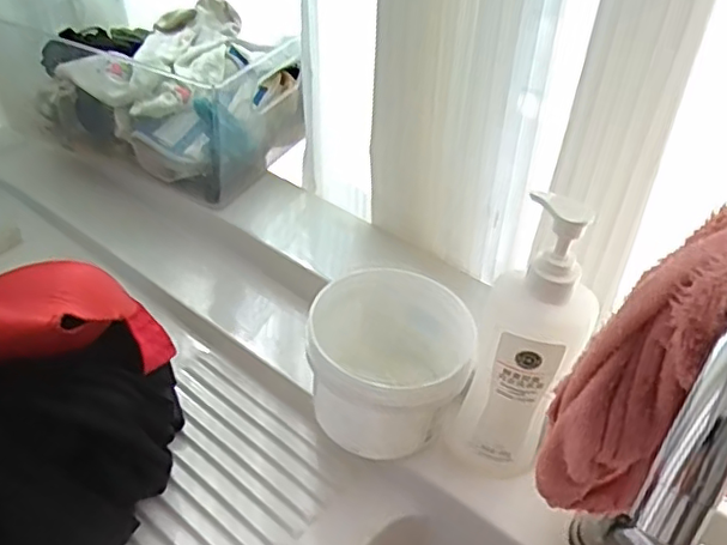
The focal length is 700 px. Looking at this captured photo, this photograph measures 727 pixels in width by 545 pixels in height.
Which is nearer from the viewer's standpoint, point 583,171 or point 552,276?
point 552,276

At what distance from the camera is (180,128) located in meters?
0.69

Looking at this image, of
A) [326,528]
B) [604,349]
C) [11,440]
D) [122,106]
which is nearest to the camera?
[604,349]

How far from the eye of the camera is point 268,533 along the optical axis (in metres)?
0.50

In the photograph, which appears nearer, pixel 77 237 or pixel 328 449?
pixel 328 449

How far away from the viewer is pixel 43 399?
16.49 inches

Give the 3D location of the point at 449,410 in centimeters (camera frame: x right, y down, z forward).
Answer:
(6.3, 10.2, 52.4)

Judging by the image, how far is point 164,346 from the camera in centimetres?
54.0

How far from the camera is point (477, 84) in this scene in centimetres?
51.4

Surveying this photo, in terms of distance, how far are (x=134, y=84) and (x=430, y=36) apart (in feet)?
1.05

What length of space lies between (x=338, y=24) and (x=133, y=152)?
24.1 centimetres

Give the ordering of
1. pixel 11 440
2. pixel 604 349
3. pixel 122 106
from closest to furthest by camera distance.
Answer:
pixel 604 349 < pixel 11 440 < pixel 122 106

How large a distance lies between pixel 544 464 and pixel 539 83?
281 mm

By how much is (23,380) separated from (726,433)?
36.8 centimetres

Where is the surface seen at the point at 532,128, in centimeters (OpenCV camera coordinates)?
(12.4, -10.6, 52.5)

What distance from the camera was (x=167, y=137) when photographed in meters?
0.68

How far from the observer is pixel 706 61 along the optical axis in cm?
44.1

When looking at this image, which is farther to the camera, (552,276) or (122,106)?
(122,106)

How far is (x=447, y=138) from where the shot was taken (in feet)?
1.82

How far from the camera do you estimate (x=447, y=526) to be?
534 millimetres

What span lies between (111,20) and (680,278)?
0.83m

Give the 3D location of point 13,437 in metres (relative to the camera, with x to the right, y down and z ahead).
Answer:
(-0.217, 0.103, 0.417)

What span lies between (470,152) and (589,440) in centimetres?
29.4
